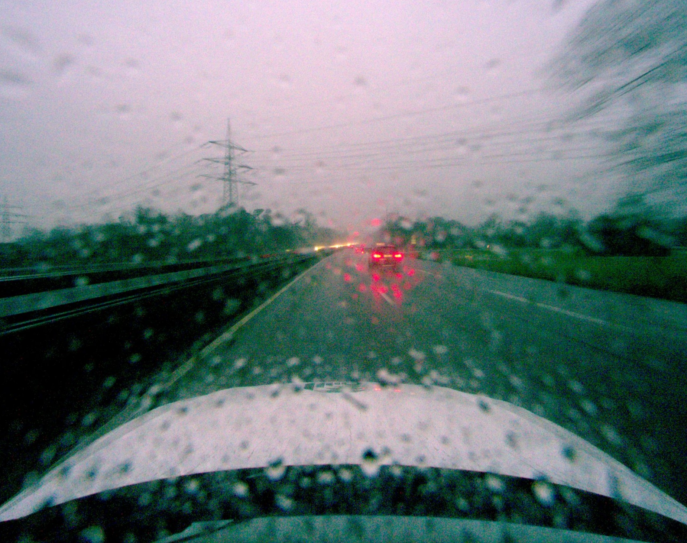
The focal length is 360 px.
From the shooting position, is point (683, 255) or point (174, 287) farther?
point (683, 255)

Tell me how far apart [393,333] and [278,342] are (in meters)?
1.99

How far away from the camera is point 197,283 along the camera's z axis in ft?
31.8

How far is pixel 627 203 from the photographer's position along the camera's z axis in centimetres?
1615

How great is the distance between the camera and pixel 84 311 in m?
5.31

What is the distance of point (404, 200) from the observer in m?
51.9

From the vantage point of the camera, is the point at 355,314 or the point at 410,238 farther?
the point at 410,238

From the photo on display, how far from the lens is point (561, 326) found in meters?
6.99

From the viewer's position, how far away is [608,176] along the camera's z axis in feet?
52.7

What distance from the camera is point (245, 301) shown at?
33.3 feet

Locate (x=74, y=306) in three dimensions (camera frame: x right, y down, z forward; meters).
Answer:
(-4.19, 0.53, 5.46)

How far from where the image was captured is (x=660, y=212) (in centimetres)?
1671

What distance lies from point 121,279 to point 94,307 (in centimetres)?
55

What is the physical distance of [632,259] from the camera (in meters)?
42.0

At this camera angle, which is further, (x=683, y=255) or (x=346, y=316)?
(x=683, y=255)

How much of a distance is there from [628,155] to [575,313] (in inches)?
429

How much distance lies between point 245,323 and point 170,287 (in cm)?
217

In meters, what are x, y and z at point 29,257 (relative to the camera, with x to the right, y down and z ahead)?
(-65.22, -2.82, 71.67)

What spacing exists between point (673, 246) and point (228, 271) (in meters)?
58.8

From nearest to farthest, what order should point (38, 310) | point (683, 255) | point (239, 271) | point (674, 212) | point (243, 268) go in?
point (38, 310) → point (239, 271) → point (243, 268) → point (674, 212) → point (683, 255)

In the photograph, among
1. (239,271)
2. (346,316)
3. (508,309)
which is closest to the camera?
(346,316)

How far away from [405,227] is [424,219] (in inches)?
114

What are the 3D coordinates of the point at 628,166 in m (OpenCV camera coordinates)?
(12.02, -4.41, 15.56)
